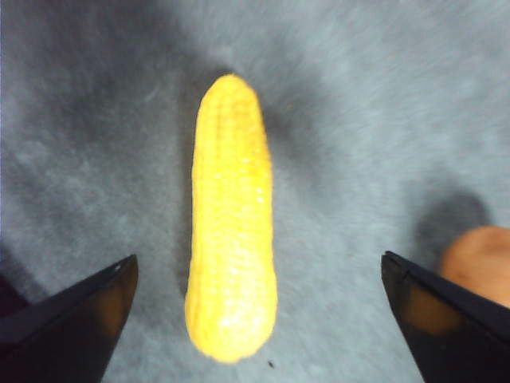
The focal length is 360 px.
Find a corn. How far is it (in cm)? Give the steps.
Location: (231, 219)
Endpoints: (231, 74), (231, 362)
Size in the image = 362 − 74 = 288 px
Physical size ≈ 13.8 cm
Depth = focal length × physical size / size in the image = 360 × 13.8 / 288 = 17.2 cm
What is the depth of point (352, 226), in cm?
21.2
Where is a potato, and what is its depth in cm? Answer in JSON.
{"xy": [481, 258], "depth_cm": 17.9}
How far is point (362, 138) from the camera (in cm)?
21.0
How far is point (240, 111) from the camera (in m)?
0.17
